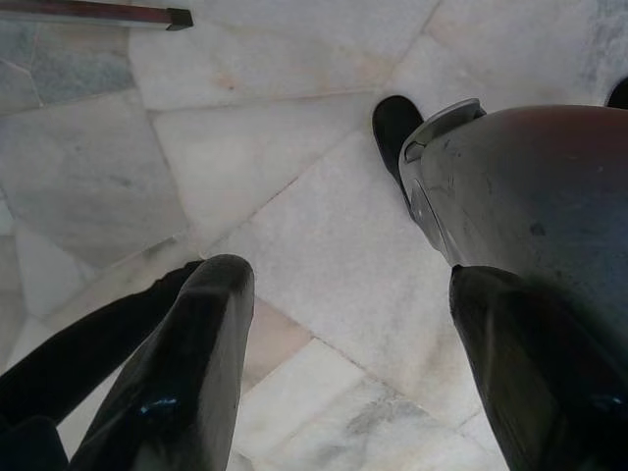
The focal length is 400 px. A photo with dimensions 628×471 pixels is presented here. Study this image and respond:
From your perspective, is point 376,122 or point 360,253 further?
point 360,253

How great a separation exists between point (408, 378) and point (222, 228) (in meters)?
0.40

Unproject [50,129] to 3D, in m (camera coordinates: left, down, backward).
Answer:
(0.431, -0.167, -0.644)

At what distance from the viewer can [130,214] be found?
66.4cm

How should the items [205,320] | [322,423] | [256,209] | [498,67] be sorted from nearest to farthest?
[205,320]
[498,67]
[256,209]
[322,423]

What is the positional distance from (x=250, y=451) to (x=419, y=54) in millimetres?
743

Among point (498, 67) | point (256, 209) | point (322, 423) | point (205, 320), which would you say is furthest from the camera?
point (322, 423)

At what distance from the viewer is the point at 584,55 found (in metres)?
0.53

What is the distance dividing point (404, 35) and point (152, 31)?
0.36m

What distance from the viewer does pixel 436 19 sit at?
1.764ft

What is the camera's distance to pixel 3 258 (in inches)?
28.33

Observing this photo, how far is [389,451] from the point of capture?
0.71 meters

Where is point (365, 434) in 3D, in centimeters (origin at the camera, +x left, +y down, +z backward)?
(-8.9, 36.1, -70.6)

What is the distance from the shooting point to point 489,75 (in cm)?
54.7

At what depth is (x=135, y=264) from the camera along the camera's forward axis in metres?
0.69

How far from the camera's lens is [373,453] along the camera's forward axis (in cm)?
71.6

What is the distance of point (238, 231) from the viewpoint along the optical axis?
645 millimetres

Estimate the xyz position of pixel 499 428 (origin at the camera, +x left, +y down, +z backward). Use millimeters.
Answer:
(-36, 38, -76)

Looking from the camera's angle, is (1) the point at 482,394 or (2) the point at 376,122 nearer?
(1) the point at 482,394

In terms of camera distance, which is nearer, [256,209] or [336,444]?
[256,209]

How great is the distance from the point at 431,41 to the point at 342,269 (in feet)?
1.16

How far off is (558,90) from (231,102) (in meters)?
0.46

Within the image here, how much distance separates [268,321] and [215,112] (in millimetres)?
348
